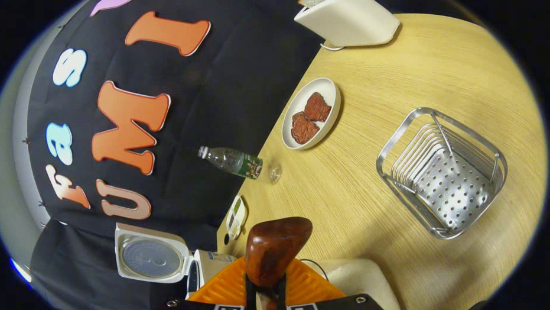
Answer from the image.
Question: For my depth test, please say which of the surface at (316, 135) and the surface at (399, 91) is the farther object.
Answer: surface at (316, 135)

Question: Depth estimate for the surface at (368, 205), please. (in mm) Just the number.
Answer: 244

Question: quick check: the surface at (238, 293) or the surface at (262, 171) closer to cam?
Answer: surface at (238, 293)

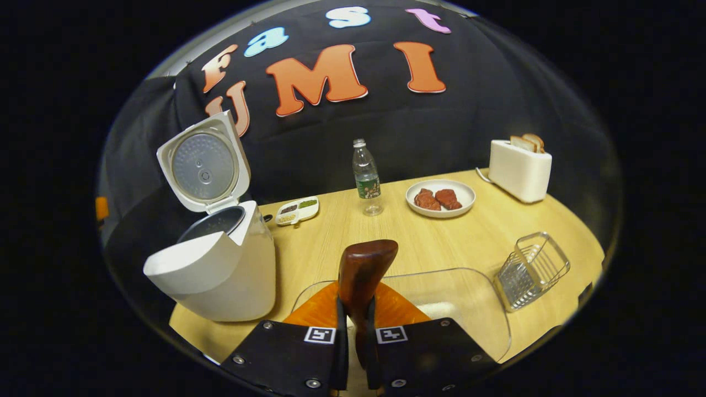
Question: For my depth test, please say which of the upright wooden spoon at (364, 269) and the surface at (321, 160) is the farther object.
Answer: surface at (321, 160)

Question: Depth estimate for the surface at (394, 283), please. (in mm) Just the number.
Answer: 274

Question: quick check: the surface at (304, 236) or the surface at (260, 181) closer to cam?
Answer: surface at (304, 236)

